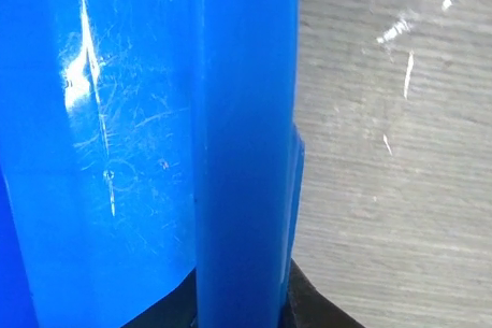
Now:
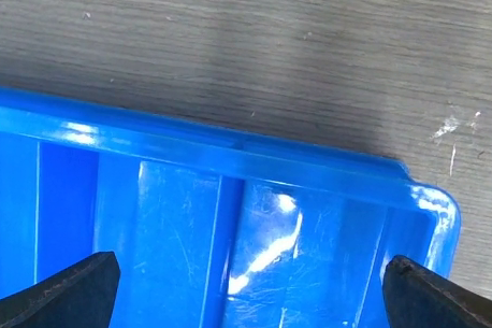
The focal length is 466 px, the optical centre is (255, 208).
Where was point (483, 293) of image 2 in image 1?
[441, 252]
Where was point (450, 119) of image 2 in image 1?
[407, 13]
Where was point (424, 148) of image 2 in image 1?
[370, 58]
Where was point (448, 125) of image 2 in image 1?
[404, 21]
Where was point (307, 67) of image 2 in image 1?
out of view
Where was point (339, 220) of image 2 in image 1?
hidden
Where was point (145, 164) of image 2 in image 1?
out of view
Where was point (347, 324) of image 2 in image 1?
hidden
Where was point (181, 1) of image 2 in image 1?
out of view
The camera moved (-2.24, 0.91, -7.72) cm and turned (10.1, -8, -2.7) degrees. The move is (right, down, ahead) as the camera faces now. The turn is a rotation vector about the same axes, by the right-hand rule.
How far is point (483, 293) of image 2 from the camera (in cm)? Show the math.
Same point in image 1: (441, 252)
Lens distortion: small
With the camera's turn undone = (441, 252) rotated by (-10.1, 8, 2.7) degrees = (526, 355)
Shift in y = 355 - 293 = 62 px
Pixels from centre = 355 - 208 = 147 px
Depth = (focal length · move down - pixels from centre · move ahead) / shift = (466 · 0.91 - 147 · (-7.72)) / 62 = (424.06 - (-1134.84)) / 62 = 1558.9 / 62 = 25.1 cm
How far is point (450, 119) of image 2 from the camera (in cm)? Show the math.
Same point in image 1: (407, 13)
Lens distortion: small
With the camera's turn undone = (407, 13) rotated by (-10.1, 8, 2.7) degrees = (479, 104)
Shift in x = 479 - 450 = 29 px
Pixels from centre = 479 - 255 = 224 px
Depth = (focal length · move right - pixels from centre · move ahead) / shift = (466 · (-2.24) - 224 · (-7.72)) / 29 = (-1043.84 - (-1729.28)) / 29 = 685.44 / 29 = 23.6 cm
